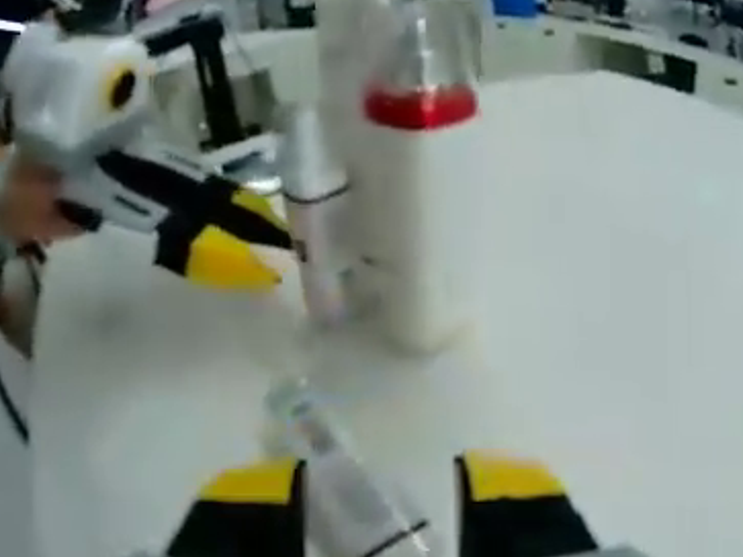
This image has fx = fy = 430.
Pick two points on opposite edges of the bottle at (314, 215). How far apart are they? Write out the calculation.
Physical span ≈ 2.8 cm
Edges: (288, 219), (347, 212)
Span in pixels = √((347 - 288)² + (219 - 212)²) = 59 px
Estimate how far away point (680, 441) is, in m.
0.153
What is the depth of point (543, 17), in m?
2.519
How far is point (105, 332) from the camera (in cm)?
24.3
